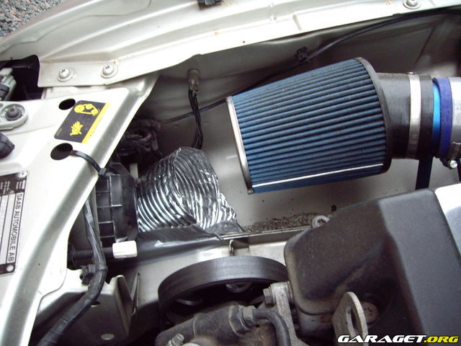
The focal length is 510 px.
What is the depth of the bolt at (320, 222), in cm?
58.5
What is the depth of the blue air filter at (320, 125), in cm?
56.8
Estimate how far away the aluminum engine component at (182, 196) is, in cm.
62.5
